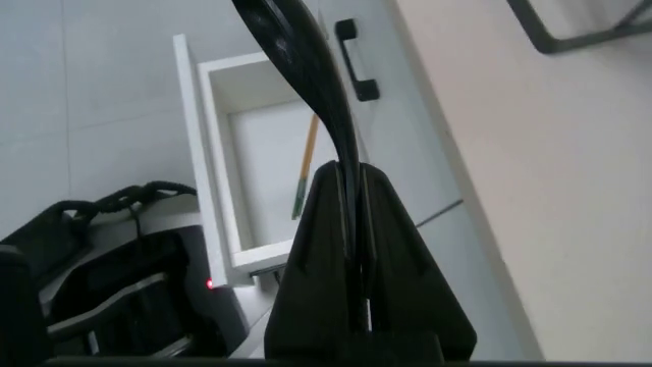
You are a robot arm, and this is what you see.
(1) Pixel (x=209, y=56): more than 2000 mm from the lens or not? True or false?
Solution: false
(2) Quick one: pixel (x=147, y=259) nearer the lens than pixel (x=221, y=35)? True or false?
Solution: true
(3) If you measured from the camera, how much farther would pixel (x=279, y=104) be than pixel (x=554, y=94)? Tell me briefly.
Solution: Looks like 399 mm.
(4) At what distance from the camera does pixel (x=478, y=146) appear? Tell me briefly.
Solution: About 226 mm from the camera.
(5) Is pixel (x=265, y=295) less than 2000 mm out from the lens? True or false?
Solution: true
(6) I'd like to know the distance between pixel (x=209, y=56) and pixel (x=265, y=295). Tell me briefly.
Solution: Roughly 850 mm.
